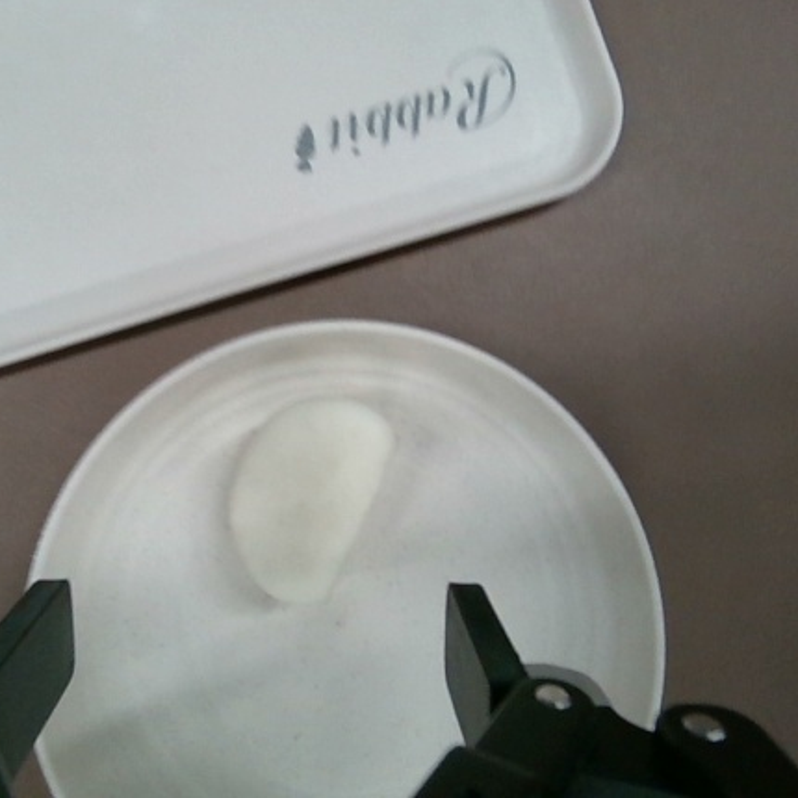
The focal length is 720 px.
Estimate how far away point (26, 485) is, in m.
0.244
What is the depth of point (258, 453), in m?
0.207
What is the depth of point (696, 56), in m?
0.261
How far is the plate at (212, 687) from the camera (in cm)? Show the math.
Physical size ≈ 18.5 cm
Edges: (36, 559), (650, 559)
Apparent size = 650 - 36 = 614 px
Distance = focal length × physical size / apparent size = 720 × 18.5 / 614 = 21.7 cm
